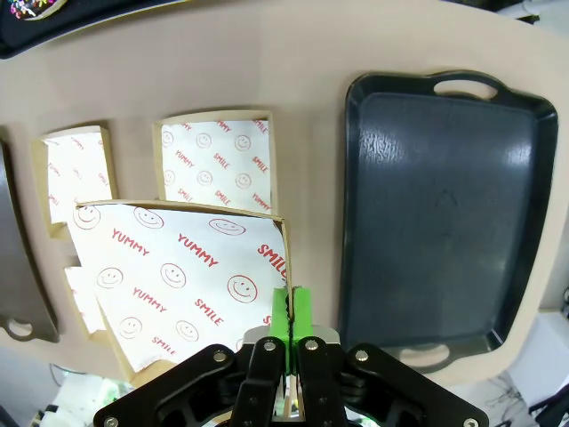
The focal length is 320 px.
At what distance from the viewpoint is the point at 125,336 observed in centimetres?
16.3

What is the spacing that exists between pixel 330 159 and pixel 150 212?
249 millimetres

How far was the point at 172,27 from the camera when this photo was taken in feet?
0.977

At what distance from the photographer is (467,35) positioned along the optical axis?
0.290m

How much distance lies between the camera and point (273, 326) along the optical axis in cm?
11.7

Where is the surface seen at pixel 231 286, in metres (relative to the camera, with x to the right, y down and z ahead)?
(-0.027, 0.031, 0.147)

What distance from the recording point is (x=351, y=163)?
337 millimetres

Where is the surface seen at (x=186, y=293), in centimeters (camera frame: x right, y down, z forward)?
(-5.0, 3.5, 14.8)

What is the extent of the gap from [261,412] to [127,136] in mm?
362

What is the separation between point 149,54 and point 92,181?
0.575ft

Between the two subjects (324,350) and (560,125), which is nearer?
(324,350)

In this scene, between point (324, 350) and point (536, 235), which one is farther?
point (536, 235)

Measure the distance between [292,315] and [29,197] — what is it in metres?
0.476

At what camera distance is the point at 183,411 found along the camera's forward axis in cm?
8.5

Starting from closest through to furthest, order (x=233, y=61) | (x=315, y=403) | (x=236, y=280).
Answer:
1. (x=315, y=403)
2. (x=236, y=280)
3. (x=233, y=61)

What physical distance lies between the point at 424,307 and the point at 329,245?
16.9 cm

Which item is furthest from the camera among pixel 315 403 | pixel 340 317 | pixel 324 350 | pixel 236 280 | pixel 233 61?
pixel 340 317

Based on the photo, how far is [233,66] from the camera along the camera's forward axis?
1.040 feet

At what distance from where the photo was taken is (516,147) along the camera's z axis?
33.1 centimetres

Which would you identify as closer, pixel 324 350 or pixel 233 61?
pixel 324 350

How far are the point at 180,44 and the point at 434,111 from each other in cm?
29.3

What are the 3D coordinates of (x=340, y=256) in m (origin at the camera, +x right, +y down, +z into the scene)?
(0.064, 0.044, 0.394)

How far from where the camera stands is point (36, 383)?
5.600ft
